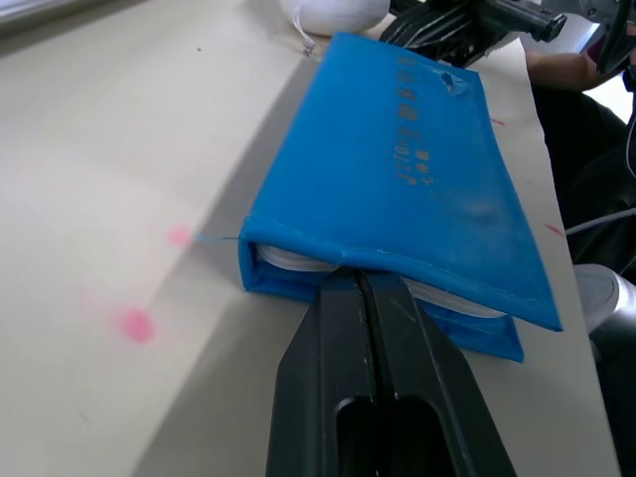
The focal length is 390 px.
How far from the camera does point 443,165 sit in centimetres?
13.2

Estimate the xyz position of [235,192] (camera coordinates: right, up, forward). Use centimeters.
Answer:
(-2.8, 1.5, 12.9)

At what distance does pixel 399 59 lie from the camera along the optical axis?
193 mm

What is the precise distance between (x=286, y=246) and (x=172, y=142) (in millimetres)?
74

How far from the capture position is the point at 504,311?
92 millimetres

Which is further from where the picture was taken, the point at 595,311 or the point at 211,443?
the point at 595,311

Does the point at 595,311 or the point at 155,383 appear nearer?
the point at 155,383

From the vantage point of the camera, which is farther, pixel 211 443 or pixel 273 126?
pixel 273 126

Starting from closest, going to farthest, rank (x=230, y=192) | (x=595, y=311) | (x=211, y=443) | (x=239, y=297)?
(x=211, y=443) < (x=239, y=297) < (x=230, y=192) < (x=595, y=311)

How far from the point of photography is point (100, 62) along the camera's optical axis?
0.16 metres

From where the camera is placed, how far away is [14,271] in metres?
0.09

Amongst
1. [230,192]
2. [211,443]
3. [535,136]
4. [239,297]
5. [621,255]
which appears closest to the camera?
[211,443]

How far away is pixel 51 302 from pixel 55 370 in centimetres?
1.7

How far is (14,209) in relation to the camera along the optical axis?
0.10m

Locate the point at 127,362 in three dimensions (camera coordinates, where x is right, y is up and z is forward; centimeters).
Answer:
(-4.1, -2.7, 8.4)

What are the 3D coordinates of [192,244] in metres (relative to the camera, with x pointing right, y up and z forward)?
(-0.036, -0.002, 0.110)

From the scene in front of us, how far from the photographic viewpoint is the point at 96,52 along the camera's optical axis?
165 millimetres

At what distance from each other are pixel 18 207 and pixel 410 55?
0.594ft

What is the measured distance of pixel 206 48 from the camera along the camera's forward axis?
0.20 metres

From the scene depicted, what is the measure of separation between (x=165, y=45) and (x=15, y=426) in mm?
172

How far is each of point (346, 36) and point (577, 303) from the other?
161mm

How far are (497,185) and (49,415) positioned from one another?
137 mm

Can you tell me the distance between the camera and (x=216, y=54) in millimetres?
193
